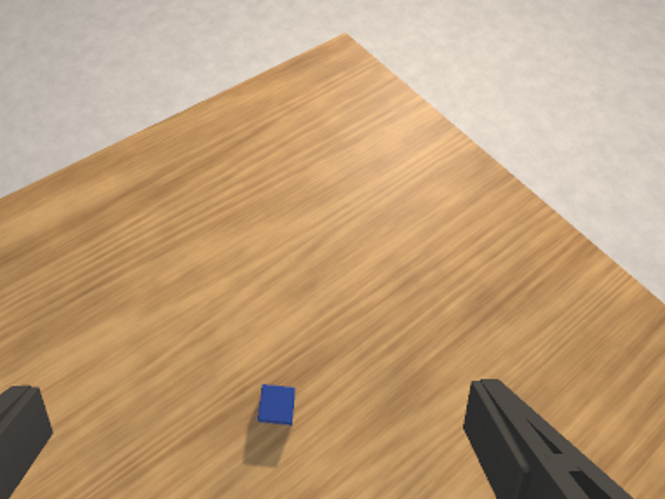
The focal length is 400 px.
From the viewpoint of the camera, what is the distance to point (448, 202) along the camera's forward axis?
0.388 metres

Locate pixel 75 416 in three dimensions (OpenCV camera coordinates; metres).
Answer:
(-0.187, 0.121, 0.282)

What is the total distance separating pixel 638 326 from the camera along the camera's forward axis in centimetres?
35.1

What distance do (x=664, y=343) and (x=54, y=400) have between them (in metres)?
0.471

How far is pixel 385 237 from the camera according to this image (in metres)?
0.366

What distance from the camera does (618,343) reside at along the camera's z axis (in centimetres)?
34.4

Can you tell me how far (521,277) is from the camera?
36.1cm

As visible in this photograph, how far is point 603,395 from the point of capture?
0.325 m

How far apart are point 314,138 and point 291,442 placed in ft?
0.915

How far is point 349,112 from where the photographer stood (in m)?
0.428

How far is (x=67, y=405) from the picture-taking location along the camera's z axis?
284 mm

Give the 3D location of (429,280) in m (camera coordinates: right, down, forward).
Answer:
(0.081, 0.026, 0.352)
